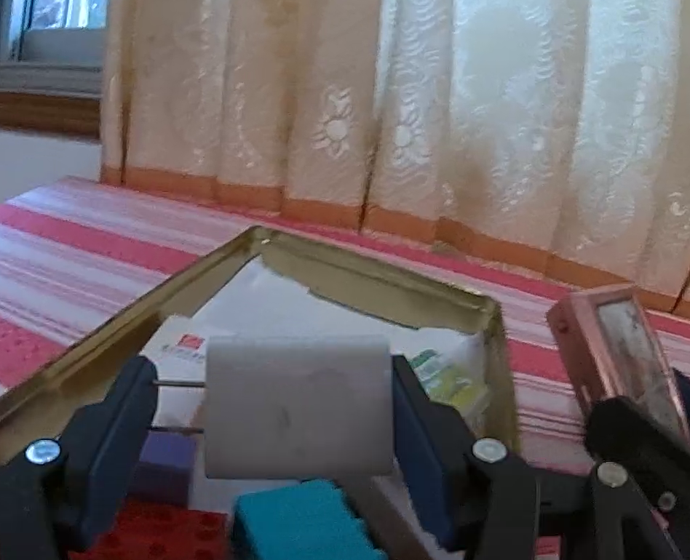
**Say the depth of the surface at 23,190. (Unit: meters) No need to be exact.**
It's roughly 0.57 meters from the lens.

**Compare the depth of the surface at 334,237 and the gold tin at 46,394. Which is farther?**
The surface at 334,237 is further.

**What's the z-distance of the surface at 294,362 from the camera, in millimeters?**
Its depth is about 105 millimeters.

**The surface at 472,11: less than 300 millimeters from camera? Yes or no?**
No

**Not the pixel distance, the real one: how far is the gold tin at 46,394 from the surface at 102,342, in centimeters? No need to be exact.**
approx 4 centimeters

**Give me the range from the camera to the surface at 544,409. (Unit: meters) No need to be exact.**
The camera is 0.29 meters from the surface at 544,409.

